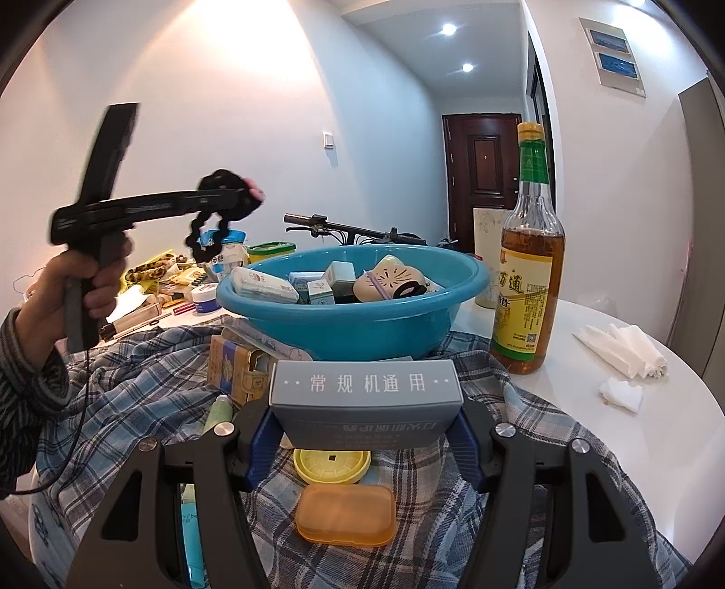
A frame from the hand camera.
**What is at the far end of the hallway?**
a dark brown door

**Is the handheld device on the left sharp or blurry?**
blurry

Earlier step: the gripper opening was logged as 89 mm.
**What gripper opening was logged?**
89 mm

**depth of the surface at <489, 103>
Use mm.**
approx. 2880 millimeters

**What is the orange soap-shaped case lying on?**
a plaid cloth

